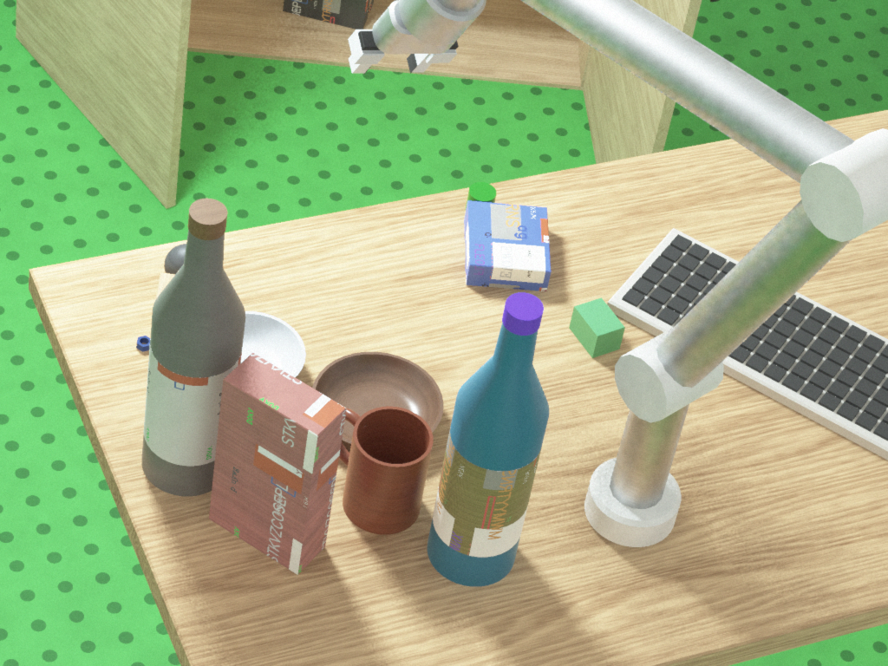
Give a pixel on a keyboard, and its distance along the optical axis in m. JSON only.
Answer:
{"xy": [782, 352], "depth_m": 2.420}

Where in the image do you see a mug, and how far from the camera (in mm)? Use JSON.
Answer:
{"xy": [386, 468], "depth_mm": 2167}

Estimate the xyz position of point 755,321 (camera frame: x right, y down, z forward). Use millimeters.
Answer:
(241, -9, 2018)

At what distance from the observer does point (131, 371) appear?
2320 mm

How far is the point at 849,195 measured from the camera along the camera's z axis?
1841 mm

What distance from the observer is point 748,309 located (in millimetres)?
2002

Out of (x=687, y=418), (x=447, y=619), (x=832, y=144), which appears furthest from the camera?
(x=687, y=418)

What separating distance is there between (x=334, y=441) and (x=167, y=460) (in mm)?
178

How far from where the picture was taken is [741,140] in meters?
1.927

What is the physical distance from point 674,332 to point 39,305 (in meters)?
0.625

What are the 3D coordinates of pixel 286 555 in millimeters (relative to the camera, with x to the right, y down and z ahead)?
(-132, 186, 2178)

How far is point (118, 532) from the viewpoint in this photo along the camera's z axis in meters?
3.116

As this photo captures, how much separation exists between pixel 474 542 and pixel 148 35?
1386mm

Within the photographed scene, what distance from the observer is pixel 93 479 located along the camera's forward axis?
3.167 m

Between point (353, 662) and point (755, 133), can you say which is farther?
point (353, 662)

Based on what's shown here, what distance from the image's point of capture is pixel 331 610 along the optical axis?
2.165 meters

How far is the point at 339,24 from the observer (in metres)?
3.813

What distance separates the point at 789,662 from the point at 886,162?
1.363 meters
